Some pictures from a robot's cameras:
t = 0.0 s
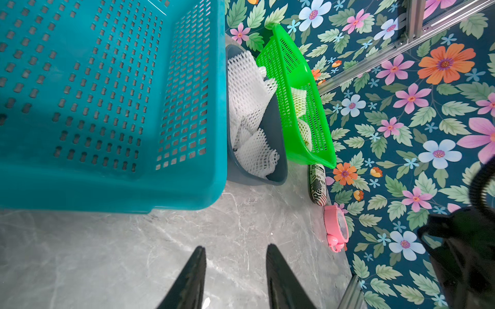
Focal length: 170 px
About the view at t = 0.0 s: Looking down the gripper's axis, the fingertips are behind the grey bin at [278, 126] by 30.2 cm.
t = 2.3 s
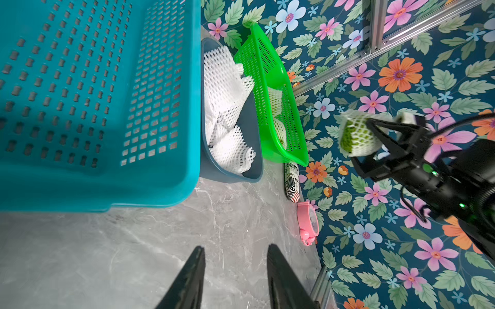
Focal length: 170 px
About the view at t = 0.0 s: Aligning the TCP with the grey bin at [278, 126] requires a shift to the right.
